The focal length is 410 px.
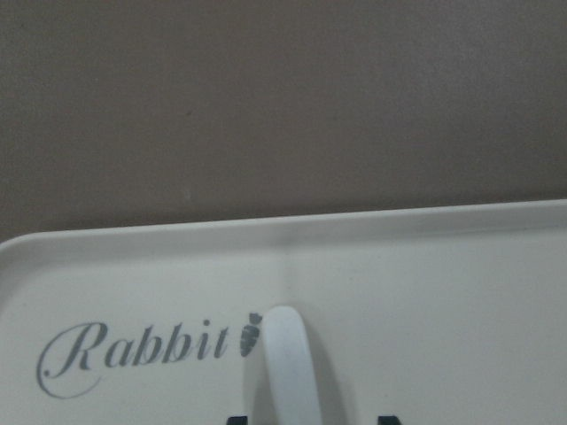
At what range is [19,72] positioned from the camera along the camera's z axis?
0.618 ft

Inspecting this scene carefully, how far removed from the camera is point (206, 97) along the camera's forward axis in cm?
19.2

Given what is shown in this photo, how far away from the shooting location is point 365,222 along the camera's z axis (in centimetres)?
17.6

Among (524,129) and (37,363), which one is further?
(524,129)

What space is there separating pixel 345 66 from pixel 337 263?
0.317ft

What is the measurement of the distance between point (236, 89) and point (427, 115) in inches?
3.63

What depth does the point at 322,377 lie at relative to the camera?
0.542 ft

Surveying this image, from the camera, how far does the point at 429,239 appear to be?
0.598 ft

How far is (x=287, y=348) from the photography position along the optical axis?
0.167 m

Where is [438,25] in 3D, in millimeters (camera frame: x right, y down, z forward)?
(79, -97, 211)

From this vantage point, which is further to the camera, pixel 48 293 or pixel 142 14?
pixel 142 14

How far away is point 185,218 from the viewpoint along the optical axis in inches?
7.01

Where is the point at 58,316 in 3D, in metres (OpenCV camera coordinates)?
(-0.090, 0.040, 0.164)

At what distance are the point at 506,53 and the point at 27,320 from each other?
0.253m

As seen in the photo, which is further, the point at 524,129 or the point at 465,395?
the point at 524,129

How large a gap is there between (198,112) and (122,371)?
4.51 inches

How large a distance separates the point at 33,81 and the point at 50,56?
0.014 meters

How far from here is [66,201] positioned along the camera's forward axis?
0.176 m

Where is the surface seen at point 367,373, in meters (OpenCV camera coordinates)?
(0.034, 0.064, 0.167)

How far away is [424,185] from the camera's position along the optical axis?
190 mm

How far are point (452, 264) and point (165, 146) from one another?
13.7cm
